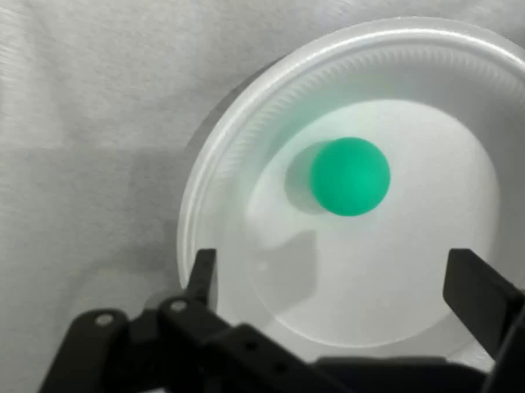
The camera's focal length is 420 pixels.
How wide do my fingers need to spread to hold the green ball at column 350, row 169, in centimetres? 3.8
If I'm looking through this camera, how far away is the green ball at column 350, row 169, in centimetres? 19.9
